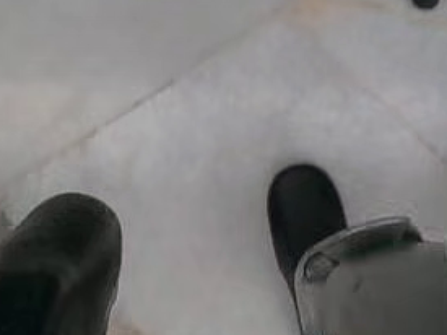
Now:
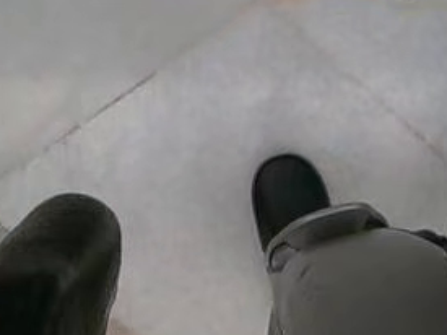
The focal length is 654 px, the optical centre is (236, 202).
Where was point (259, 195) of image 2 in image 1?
[274, 204]
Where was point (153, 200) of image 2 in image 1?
[168, 206]
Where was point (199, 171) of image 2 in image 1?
[214, 178]
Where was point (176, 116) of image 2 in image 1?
[193, 123]
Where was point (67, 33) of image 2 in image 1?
[87, 37]
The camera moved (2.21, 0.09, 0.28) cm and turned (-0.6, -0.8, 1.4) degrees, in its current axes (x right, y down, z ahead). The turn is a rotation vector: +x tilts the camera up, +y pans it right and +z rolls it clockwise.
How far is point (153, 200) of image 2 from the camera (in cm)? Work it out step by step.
Match in image 1: (168, 206)
Lens distortion: small
Without the rotation = (168, 206) rotated by (0.6, 0.8, -1.4) degrees = (177, 201)
Shift in x = 177 − 153 = 24 px
Pixels from centre = 177 − 236 = -59 px
Depth = (focal length × move right − pixels from centre × move ahead) / shift = (654 × 2.21 − (-59) × 0.28) / 24 = (1445.34 − (-16.52)) / 24 = 1461.86 / 24 = 60.9 cm
